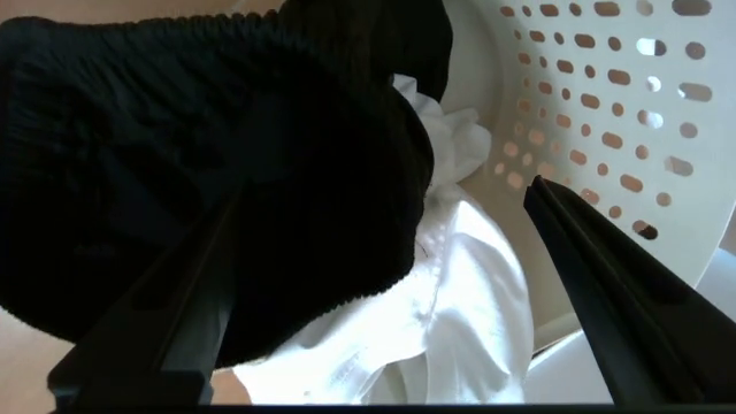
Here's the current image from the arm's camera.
If you stretched a string from pixel (676, 178) straight to pixel (538, 116), how long would it be in inches? Round it. Reply in plain English.
7 in or so.
Could you check which is nearer to the camera, pixel (483, 391) or pixel (538, 116)? Reply in plain English.
Pixel (483, 391) is nearer.
Which one is deeper in the image, pixel (593, 389) or pixel (676, 178)? Reply in plain English.
Pixel (593, 389) is the more distant one.
what depth is pixel (597, 43) at
(Unit: inches) Round it. Reply in plain English.
About 15 in from the camera.
i need the depth for pixel (635, 189)
(Unit: inches) Round it. Reply in plain English.
It's 16 in away.
Tell me the distance between pixel (483, 391) and pixel (593, 389). (Unit: inches) Round it. Reply in plain English.
Straight line: 25 in.
